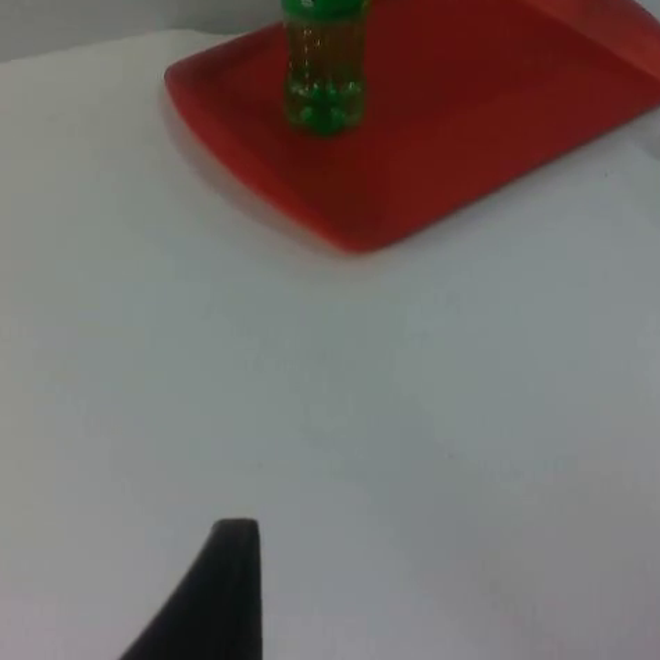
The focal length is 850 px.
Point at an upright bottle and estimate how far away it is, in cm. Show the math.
Location: (323, 70)
Endpoints: (288, 65), (363, 65)
Size in the image = 363 - 288 = 75 px
Actual size ≈ 5.3 cm
Distance from the camera = focal length × actual size / size in the image = 850 × 5.3 / 75 = 60.1 cm
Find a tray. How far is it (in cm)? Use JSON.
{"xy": [473, 118], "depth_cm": 65.2}
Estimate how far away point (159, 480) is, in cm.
45.5
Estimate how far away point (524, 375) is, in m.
0.50
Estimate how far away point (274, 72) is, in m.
0.69
